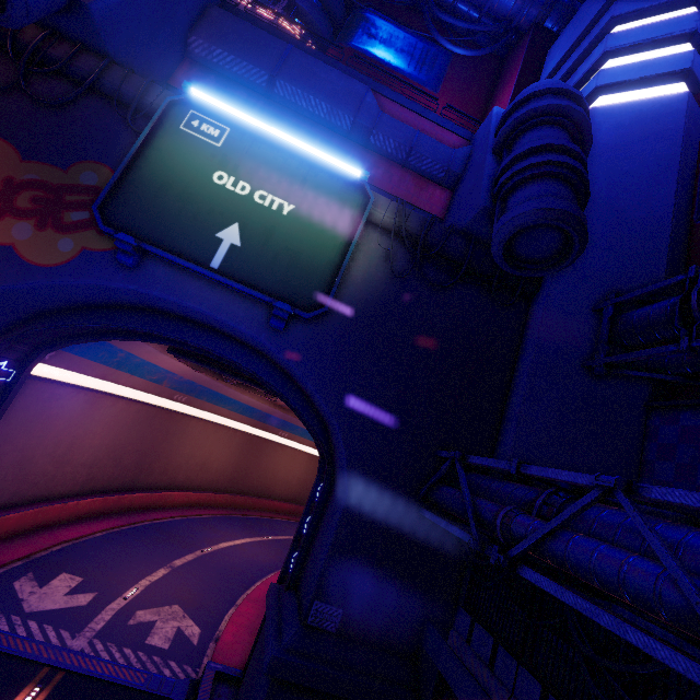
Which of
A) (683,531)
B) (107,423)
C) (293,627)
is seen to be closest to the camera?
(683,531)

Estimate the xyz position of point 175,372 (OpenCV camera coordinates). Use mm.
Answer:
(-11955, 1536, 23984)

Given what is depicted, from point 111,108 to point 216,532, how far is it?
94.3 feet

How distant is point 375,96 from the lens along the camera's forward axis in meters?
17.1

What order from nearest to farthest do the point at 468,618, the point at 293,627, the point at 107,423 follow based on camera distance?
the point at 468,618, the point at 293,627, the point at 107,423

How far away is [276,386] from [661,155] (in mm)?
17510

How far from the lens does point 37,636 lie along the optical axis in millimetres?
12391

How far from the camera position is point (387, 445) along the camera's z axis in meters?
11.8

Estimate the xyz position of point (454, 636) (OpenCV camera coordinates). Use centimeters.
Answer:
(287, 785, 960)

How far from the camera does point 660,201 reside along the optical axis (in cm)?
1291

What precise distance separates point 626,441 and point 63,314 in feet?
63.3

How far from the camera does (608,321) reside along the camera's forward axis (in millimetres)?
11539

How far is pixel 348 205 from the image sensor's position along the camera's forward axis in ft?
41.1

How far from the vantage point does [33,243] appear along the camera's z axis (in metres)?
10.7

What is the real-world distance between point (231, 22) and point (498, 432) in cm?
2068

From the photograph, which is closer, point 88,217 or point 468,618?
point 468,618

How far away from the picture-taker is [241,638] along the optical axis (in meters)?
16.3

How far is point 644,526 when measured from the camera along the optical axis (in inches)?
193

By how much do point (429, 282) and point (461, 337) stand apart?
2.40 meters

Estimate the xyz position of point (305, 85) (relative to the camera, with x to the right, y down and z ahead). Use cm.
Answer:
(-198, -1183, 1567)

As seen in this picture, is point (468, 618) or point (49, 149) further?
point (49, 149)

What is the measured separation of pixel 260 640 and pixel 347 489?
665 centimetres

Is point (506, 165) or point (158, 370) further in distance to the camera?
point (158, 370)
